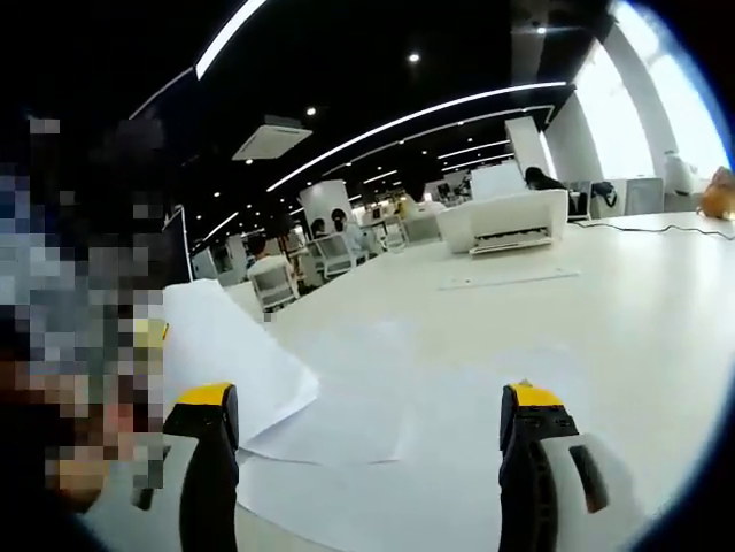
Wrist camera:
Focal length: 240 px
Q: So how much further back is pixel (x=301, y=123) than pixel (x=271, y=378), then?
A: around 261.9 cm
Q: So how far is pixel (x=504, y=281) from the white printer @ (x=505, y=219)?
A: around 32.1 cm
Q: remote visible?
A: no
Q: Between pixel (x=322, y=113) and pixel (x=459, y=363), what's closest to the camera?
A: pixel (x=459, y=363)
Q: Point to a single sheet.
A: (x=500, y=278)
